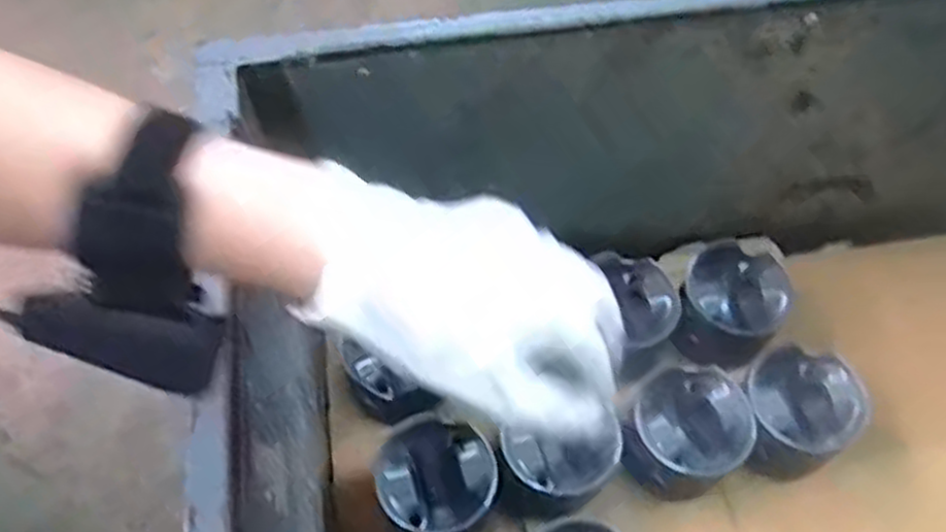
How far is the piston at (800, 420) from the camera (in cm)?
63.7
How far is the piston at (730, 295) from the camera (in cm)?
68.1
